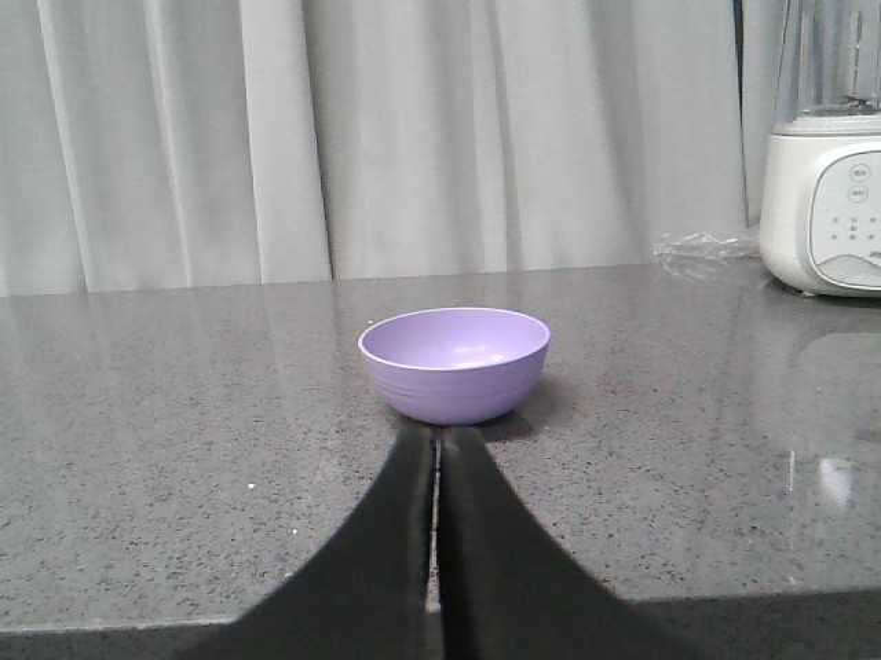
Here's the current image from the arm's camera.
Check whether the bowl sits less than 0.44 meters away from the jaw tips. Return JSON.
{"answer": true}
